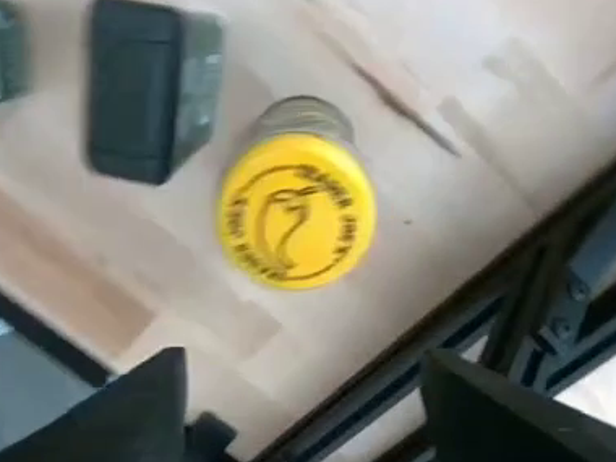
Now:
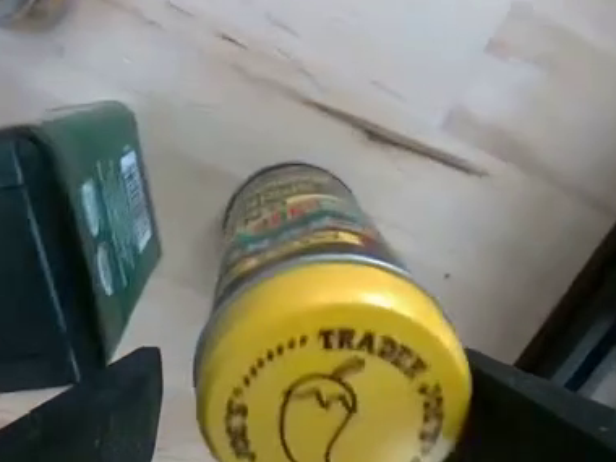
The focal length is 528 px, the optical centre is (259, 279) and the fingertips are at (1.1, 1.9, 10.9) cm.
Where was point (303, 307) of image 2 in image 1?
[294, 149]
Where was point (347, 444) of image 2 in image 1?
[296, 241]
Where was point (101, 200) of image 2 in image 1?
[196, 73]
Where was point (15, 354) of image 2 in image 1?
[119, 151]
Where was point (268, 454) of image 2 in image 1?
[249, 234]
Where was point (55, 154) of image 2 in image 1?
[183, 34]
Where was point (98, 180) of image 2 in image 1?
[197, 61]
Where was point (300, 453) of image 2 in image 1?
[269, 237]
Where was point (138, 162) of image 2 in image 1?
[219, 64]
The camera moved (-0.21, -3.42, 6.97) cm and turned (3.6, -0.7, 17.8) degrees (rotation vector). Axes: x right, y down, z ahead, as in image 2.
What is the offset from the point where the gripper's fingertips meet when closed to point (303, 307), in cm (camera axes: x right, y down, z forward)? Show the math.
Same point in image 1: (294, 149)
Lens distortion: small
With the camera's turn undone = (294, 149) rotated by (-3.6, 0.7, -17.8) degrees = (264, 178)
Parallax in y = 178 - 307 = -129 px
Pixels from centre = 178 - 279 = -101 px
Depth = (focal length × move down - pixels from centre × move ahead) / parallax = (528 × (-3.42) - (-101) × 6.97) / (-129) = (-1805.76 - (-703.97)) / (-129) = -1101.79 / (-129) = 8.5 cm
Right of the camera = (x - centre x) × depth / focal length = (303 - 259) × 8.5 / 528 = 0.7 cm
Down from the camera = (y - centre y) × depth / focal length = (307 - 279) × 8.5 / 528 = 0.5 cm
Offset = (right, down, depth) - fingertips = (0.7, 0.5, 8.5) - (1.1, 1.9, 10.9) = (-0.4, -1.4, -2.4) cm
If I closed now, would that point be between the fingertips? no
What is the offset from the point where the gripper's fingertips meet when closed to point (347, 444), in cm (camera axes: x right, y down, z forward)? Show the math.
Same point in image 1: (296, 241)
Lens distortion: small
With the camera's turn undone = (296, 241) rotated by (-3.6, 0.7, -17.8) degrees = (294, 263)
Parallax in y = 263 - 444 = -181 px
Pixels from centre = 263 - 279 = -16 px
Depth = (focal length × move down - pixels from centre × move ahead) / parallax = (528 × (-3.42) - (-16) × 6.97) / (-181) = (-1805.76 - (-111.52)) / (-181) = -1694.24 / (-181) = 9.4 cm
Right of the camera = (x - centre x) × depth / focal length = (347 - 259) × 9.4 / 528 = 1.6 cm
Down from the camera = (y - centre y) × depth / focal length = (444 - 279) × 9.4 / 528 = 2.9 cm
Offset = (right, down, depth) - fingertips = (1.6, 2.9, 9.4) - (1.1, 1.9, 10.9) = (0.5, 1.0, -1.5) cm
If I closed now, would that point be between the fingertips? yes
